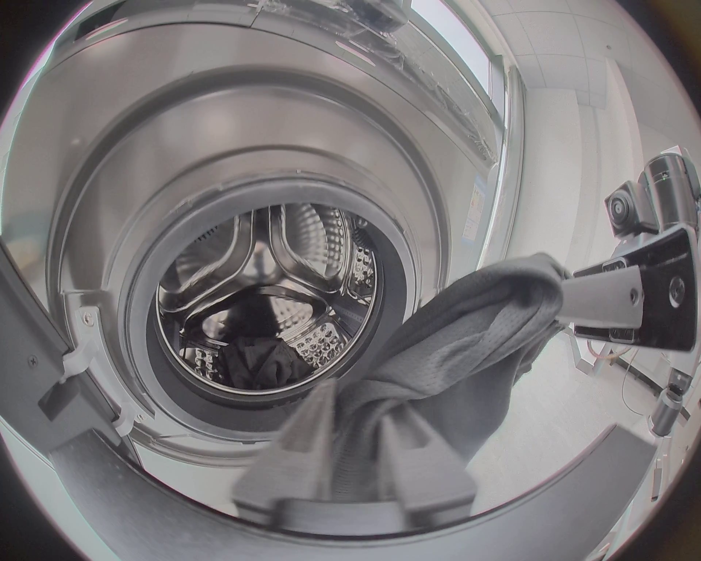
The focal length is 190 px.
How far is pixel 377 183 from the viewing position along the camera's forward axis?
0.16 metres

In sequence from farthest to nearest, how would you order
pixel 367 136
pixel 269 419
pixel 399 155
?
pixel 269 419 > pixel 399 155 > pixel 367 136

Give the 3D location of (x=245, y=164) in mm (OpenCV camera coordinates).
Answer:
(-66, -74, 99)

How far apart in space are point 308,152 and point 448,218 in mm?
199

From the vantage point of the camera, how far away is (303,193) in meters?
0.12

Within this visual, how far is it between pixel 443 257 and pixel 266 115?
266 millimetres

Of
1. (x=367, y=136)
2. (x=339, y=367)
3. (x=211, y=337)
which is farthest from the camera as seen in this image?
(x=211, y=337)

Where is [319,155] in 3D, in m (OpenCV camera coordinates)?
(-0.022, -0.091, 0.123)

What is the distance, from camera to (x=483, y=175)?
250 mm

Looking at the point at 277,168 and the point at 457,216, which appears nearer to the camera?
the point at 277,168

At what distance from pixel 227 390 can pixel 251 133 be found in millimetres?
309

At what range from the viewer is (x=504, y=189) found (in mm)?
1492

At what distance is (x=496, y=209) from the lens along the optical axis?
154.1 cm

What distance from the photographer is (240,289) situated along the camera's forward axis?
15.69 inches

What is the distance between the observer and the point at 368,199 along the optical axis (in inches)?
6.24

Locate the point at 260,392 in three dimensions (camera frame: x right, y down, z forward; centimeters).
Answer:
(-14.5, 18.3, 26.4)

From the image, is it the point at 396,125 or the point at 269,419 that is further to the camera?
the point at 269,419

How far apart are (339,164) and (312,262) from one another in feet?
1.22

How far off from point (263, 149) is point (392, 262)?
0.18 metres

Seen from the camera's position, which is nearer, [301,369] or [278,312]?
[301,369]

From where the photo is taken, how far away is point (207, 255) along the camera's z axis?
0.34 m

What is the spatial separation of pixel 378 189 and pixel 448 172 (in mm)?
110

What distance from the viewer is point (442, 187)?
0.660 feet
